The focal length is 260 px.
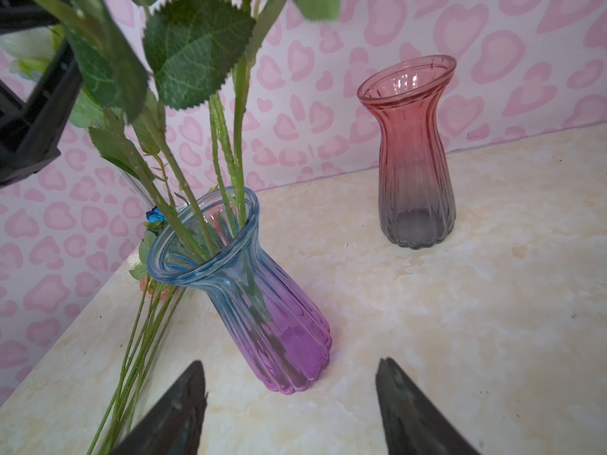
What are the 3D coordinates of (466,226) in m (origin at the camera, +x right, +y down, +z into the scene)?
(0.238, -0.002, 0.388)

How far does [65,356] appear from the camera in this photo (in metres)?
0.497

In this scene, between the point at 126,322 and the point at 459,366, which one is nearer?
the point at 459,366

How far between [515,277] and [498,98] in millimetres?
330

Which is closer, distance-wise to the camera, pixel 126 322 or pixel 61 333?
pixel 126 322

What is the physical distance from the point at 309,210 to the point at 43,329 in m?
0.710

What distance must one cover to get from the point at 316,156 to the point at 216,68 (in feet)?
1.815

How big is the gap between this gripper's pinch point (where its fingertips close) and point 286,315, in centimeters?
15.9

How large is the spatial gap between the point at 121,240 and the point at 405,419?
3.049 ft

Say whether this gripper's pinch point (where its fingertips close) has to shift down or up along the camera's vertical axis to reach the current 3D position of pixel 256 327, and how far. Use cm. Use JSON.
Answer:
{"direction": "down", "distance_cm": 3.5}

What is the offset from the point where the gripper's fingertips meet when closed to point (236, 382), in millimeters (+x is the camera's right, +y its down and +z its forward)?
(-85, 145, 245)

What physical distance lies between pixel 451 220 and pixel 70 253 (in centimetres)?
88.7

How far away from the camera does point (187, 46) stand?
0.090 meters

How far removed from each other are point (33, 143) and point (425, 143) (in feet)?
1.087

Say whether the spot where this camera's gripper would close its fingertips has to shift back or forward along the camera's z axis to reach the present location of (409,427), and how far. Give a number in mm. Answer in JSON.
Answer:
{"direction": "back", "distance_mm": 25}

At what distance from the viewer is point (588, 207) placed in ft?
1.130

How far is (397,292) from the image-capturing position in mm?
351

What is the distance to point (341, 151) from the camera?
60.9 cm

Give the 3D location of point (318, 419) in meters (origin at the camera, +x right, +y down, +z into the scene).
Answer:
(0.015, 0.197, 0.278)

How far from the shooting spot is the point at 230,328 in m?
0.238

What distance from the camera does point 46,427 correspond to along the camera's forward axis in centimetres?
39.1

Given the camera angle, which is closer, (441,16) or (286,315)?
(286,315)

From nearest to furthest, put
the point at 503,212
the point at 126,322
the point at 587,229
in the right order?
the point at 587,229
the point at 503,212
the point at 126,322

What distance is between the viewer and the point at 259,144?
64.8 cm

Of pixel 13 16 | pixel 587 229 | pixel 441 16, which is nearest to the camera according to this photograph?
pixel 13 16

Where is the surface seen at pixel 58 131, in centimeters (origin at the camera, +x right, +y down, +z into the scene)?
(-13.4, -4.9, 13.2)

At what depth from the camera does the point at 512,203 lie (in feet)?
1.272
